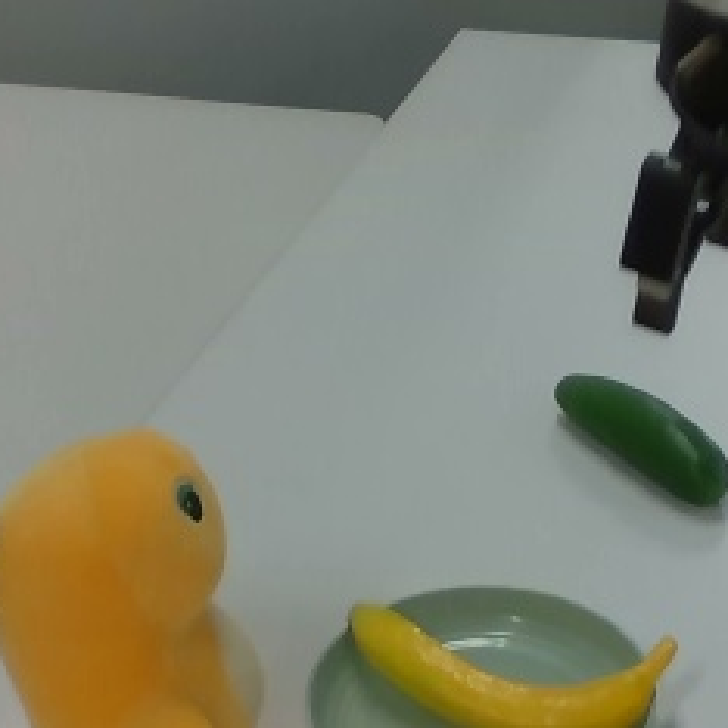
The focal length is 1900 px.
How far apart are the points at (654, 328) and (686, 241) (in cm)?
5.1
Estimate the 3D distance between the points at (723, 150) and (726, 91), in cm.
3.7
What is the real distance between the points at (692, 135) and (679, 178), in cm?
3.2
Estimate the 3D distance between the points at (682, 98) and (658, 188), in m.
0.045
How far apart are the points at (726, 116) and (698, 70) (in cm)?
2.6
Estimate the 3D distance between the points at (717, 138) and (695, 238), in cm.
5.0
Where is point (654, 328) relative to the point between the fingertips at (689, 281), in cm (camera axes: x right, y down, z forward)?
-2.4, 2.9, -4.0
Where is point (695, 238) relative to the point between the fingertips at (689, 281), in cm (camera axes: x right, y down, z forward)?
-0.9, -1.1, -7.1
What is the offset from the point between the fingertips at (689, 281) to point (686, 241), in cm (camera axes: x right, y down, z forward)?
-1.4, -1.0, -7.2
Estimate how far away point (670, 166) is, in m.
0.882
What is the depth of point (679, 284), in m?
0.936
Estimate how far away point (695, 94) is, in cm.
88.6
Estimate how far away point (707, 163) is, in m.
0.899
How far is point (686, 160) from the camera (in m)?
0.890
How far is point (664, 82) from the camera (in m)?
0.900
